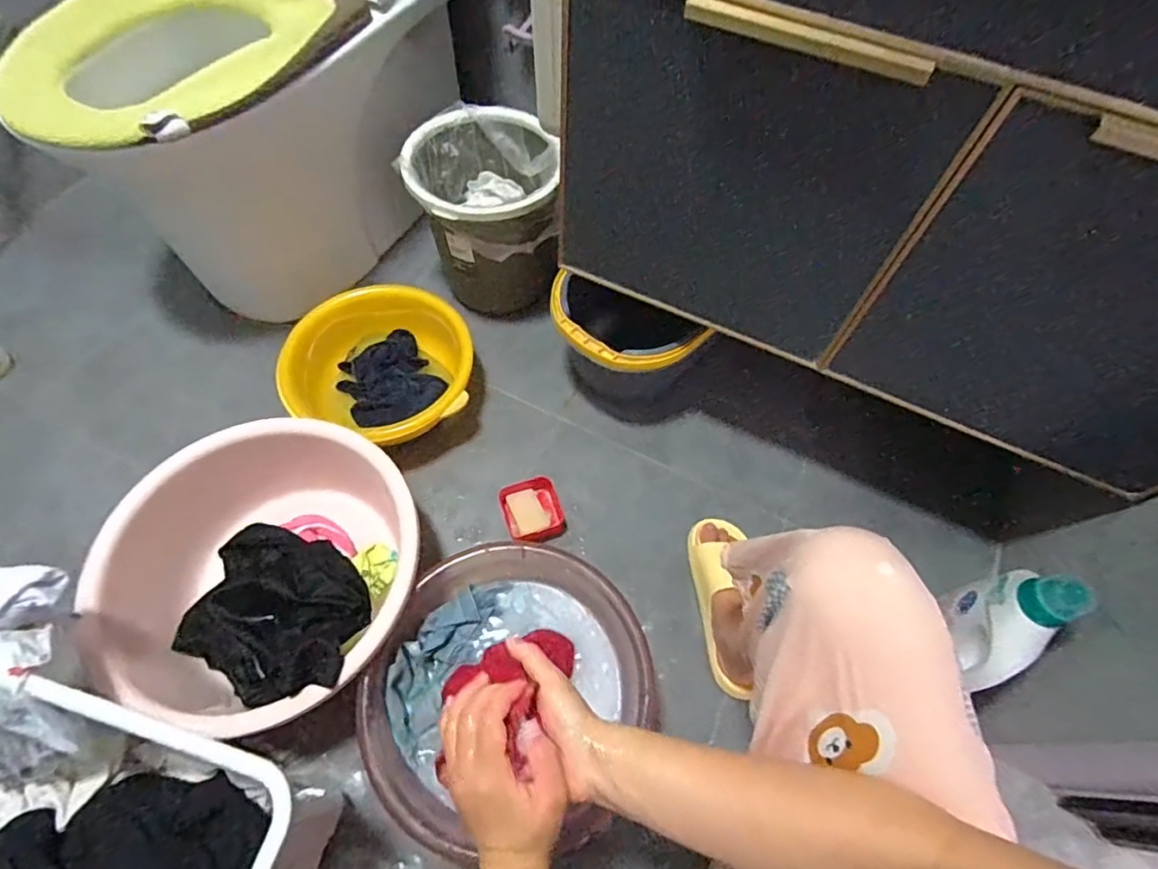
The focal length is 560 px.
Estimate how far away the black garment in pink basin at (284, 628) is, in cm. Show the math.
Edges: (329, 541), (240, 701)
Real size ≈ 23.6 cm
Apparent size = √((329 - 240)² + (701 - 541)²) = 183 px
Distance from the camera = focal length × real size / apparent size = 560 × 23.6 / 183 = 72.2 cm
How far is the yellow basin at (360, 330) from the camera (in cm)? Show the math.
Edges: (276, 363), (475, 363)
Real size ≈ 33.4 cm
Apparent size = 475 - 276 = 199 px
Distance from the camera = focal length × real size / apparent size = 560 × 33.4 / 199 = 94.0 cm
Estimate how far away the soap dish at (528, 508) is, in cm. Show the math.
Edges: (523, 480), (543, 542)
Real size ≈ 10.2 cm
Apparent size = √((543 - 523)² + (542 - 480)²) = 65 px
Distance from the camera = focal length × real size / apparent size = 560 × 10.2 / 65 = 87.9 cm
